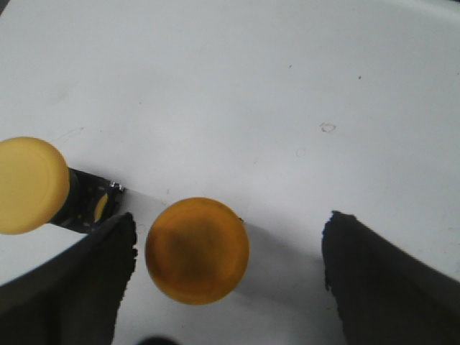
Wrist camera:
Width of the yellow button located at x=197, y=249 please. 3.9 cm
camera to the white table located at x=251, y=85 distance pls 22.9 cm
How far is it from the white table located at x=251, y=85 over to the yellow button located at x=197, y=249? 13.0 cm
